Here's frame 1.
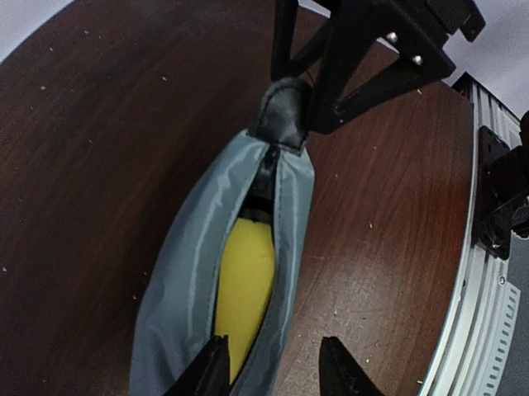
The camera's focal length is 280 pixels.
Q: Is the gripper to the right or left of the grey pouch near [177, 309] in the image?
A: Right
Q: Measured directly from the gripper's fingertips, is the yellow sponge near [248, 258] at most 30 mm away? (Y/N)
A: N
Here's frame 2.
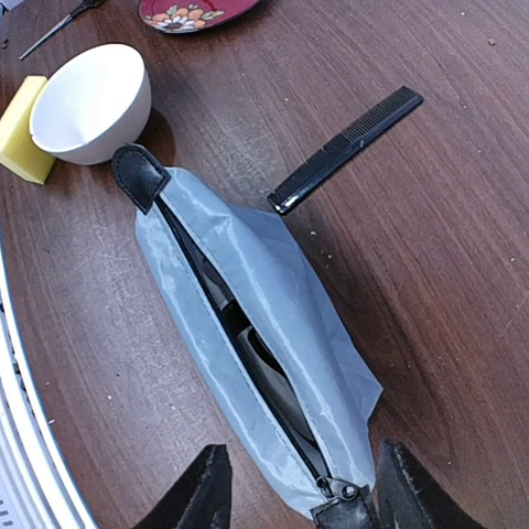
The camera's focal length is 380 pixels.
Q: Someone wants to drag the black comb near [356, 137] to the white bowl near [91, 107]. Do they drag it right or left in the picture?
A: Left
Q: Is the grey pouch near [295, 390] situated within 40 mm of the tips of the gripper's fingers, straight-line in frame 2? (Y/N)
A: N
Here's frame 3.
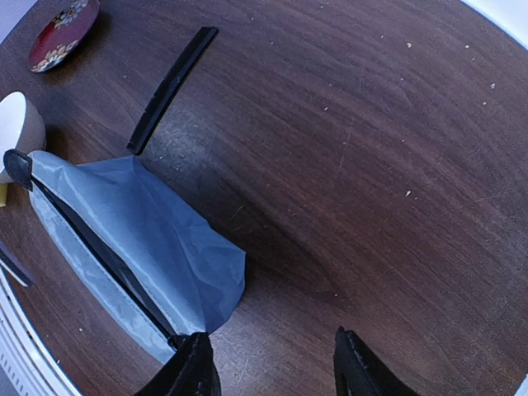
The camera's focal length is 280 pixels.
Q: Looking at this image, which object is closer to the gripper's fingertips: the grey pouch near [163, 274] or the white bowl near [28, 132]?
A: The grey pouch
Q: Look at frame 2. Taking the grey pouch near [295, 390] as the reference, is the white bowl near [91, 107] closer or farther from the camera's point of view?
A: Farther
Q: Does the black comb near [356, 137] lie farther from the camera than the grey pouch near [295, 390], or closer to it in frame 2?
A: Farther
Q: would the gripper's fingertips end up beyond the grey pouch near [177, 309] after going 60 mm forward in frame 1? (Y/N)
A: Y
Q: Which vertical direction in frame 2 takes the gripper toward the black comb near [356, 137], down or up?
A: Up
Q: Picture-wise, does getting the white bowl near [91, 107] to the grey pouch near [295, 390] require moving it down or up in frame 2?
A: Down
